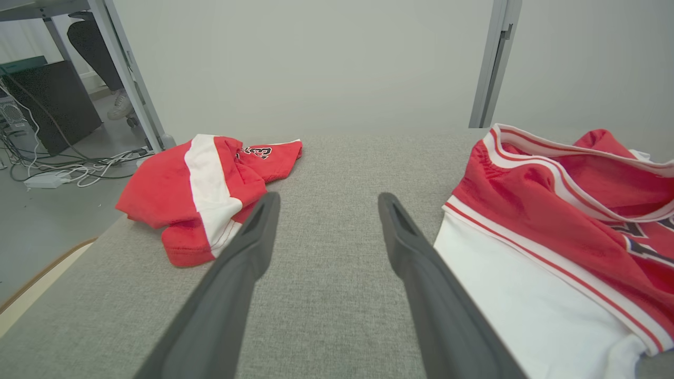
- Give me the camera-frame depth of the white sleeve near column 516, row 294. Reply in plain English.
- The distance from the camera to the white sleeve near column 516, row 294 comes out to 17.8cm.
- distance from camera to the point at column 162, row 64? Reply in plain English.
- The camera is separated from the point at column 162, row 64 by 74.8cm.
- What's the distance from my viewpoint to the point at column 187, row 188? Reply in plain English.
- The scene depth at the point at column 187, row 188 is 27.4cm.
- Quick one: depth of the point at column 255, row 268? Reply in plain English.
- The distance from the camera to the point at column 255, row 268 is 7.8cm.
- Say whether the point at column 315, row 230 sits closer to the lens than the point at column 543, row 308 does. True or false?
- False.
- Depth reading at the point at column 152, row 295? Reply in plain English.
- The depth of the point at column 152, row 295 is 21.1cm.
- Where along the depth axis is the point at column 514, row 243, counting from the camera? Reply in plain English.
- The depth of the point at column 514, row 243 is 20.8cm.
